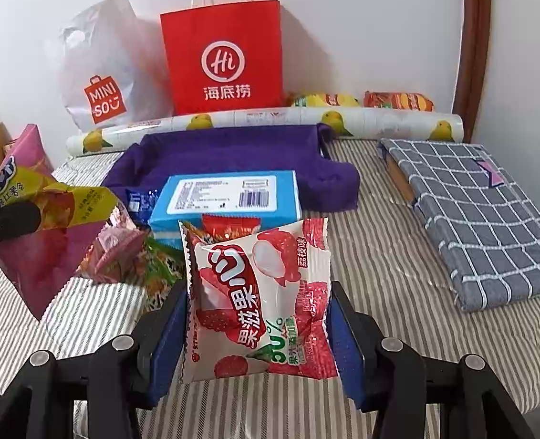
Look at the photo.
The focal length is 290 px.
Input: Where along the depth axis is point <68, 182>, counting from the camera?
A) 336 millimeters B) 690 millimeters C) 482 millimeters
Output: C)
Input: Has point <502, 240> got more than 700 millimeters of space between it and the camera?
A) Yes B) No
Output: B)
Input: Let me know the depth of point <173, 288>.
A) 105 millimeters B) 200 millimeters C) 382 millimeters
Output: A)
